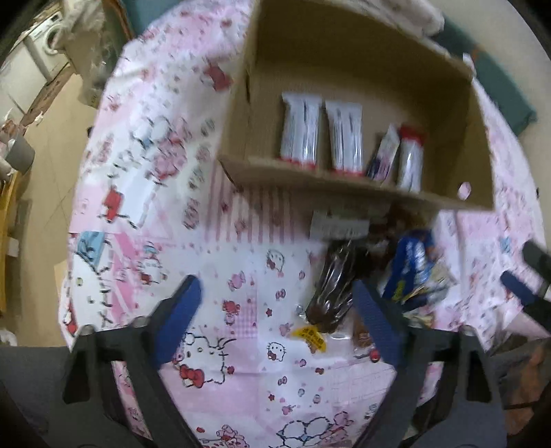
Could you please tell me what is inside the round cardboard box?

The cardboard box is rectangular rather than round, and it holds a few small packages.

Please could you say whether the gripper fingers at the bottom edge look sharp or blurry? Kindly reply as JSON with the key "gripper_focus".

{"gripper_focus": "blurry"}

I want to know how far the dark brown glossy packet seen at (332, 289) is from the camera. (Unit: cm)

Roughly 17.3 centimetres.

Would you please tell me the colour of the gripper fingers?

Black or dark grey

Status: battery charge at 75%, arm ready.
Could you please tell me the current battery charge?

75%

